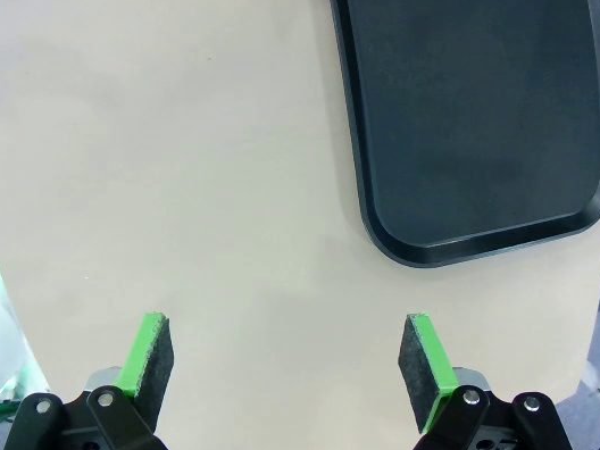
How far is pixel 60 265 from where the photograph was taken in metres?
0.310

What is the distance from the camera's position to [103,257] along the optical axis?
1.021 ft

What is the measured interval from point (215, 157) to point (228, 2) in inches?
4.56

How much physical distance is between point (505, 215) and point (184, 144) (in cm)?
27.0

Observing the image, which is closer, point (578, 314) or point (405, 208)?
point (405, 208)

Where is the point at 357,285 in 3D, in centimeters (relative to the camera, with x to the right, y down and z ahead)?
(4.8, 5.0, 33.6)

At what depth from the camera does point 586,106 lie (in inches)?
11.94

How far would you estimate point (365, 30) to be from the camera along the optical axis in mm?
275

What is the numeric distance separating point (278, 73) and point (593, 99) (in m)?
0.290

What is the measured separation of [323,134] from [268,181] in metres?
0.053

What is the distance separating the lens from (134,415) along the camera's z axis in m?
0.080

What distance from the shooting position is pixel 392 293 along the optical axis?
342 millimetres

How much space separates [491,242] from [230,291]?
0.734 feet

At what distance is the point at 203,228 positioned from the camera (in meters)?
0.311

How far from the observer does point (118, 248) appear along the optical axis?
310 millimetres

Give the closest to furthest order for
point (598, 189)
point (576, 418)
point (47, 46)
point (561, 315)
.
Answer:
point (47, 46) → point (598, 189) → point (561, 315) → point (576, 418)

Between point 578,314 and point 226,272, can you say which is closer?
point 226,272

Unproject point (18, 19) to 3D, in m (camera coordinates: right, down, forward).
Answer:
(-0.227, -0.167, 0.248)

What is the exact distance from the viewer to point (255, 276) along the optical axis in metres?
0.326

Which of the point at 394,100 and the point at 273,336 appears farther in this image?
the point at 273,336

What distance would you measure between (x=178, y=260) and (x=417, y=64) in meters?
0.240

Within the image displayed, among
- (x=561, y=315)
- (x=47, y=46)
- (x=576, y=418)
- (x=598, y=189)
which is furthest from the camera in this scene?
(x=576, y=418)

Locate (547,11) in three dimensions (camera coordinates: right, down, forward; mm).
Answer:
(215, -184, 276)
